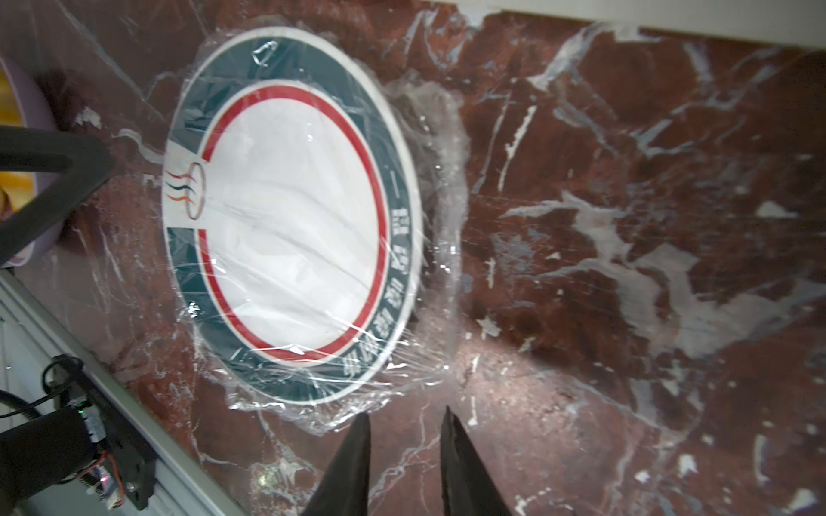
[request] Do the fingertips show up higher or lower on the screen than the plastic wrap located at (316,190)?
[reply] lower
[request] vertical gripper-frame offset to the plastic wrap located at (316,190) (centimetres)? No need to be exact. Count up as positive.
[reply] 5
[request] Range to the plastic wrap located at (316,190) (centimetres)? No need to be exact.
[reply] 15
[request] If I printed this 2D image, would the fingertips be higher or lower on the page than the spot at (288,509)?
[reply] higher
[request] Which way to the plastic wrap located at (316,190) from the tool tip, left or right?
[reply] left
